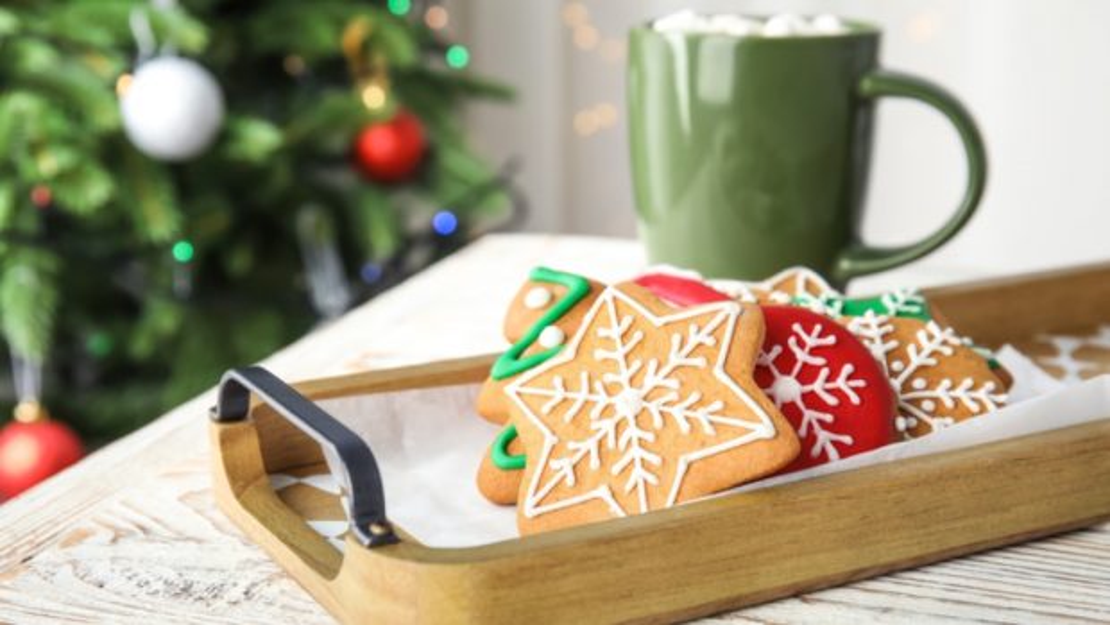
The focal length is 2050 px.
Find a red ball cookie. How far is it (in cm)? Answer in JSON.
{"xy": [824, 385], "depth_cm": 58.9}
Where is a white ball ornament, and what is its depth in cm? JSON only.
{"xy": [172, 108], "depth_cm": 118.1}
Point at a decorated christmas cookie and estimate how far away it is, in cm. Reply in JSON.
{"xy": [645, 410], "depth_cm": 57.3}
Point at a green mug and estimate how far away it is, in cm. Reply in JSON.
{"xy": [770, 151], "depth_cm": 81.2}
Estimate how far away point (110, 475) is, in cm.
65.8
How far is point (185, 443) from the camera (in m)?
0.69
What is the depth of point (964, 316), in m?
0.78
